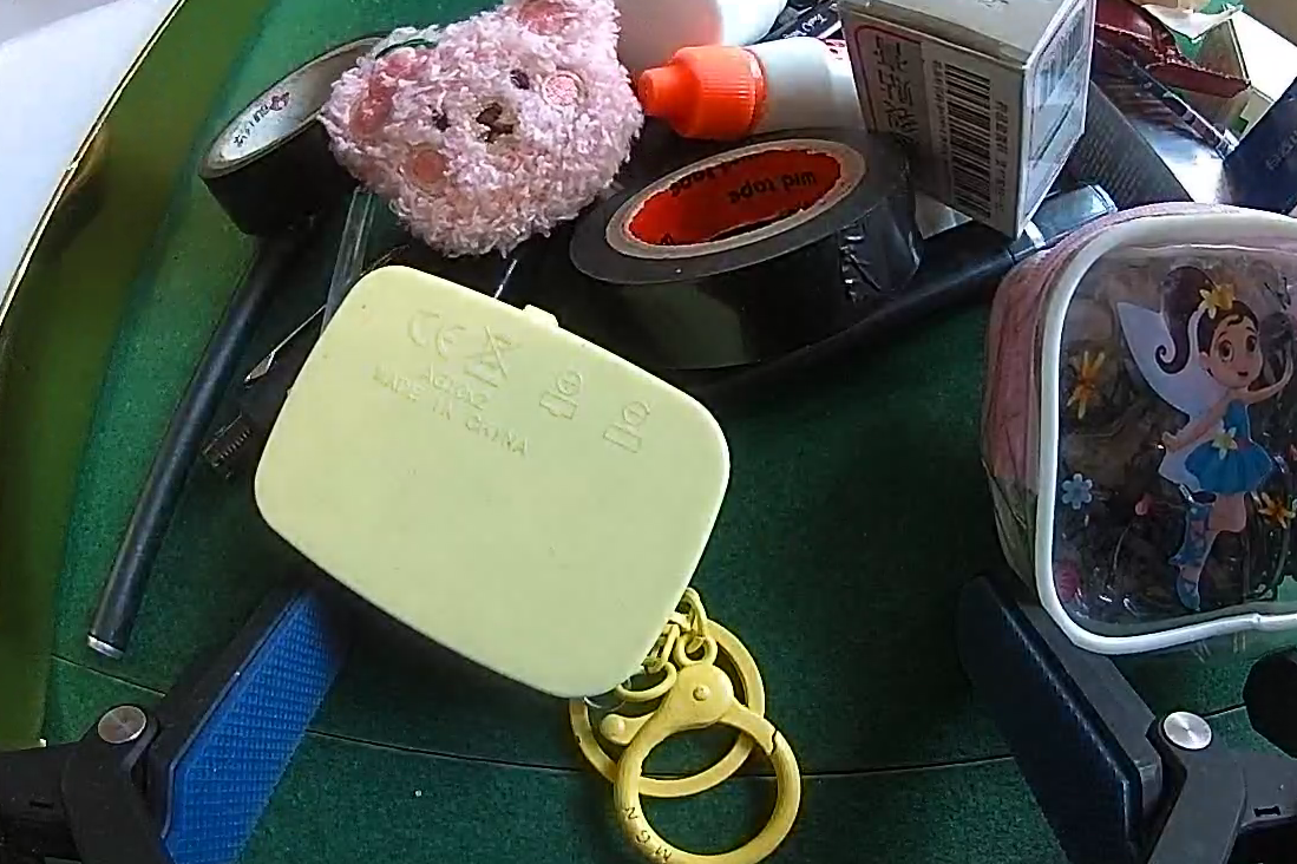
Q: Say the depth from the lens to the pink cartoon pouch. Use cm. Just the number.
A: 8.6
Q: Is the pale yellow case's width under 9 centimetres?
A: yep
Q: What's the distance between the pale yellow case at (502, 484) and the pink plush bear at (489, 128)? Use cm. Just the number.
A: 6.1
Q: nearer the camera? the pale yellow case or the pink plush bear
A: pale yellow case
